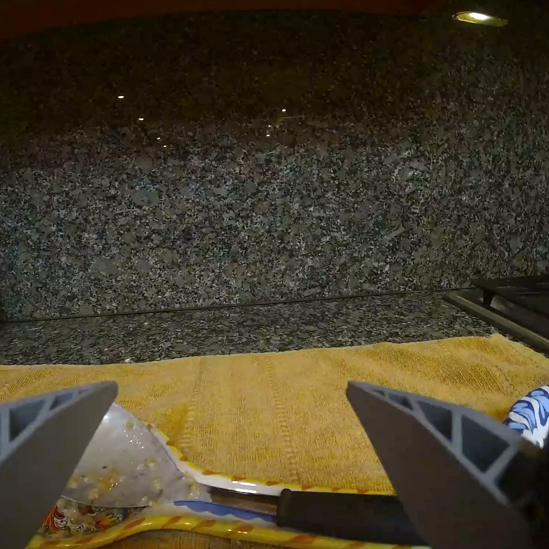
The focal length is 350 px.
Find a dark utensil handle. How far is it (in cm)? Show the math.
Position in the image: (356, 517)
Endpoints: (351, 539), (354, 493)
Span in the image = √((354 − 351)² + (539 − 493)²) = 46 px
Physical span ≈ 2.0 cm
Depth = focal length × physical span / span in the image = 350 × 2.0 / 46 = 15.2 cm
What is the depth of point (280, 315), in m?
0.534
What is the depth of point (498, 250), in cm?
58.8
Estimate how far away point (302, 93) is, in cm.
51.1
